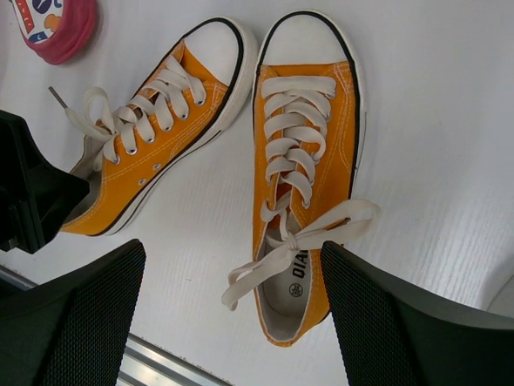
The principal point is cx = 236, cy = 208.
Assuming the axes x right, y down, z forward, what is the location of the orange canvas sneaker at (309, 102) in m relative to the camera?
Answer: [0.051, -0.075, 0.239]
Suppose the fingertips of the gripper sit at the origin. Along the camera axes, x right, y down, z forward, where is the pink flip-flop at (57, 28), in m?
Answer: [-0.174, -0.196, 0.184]
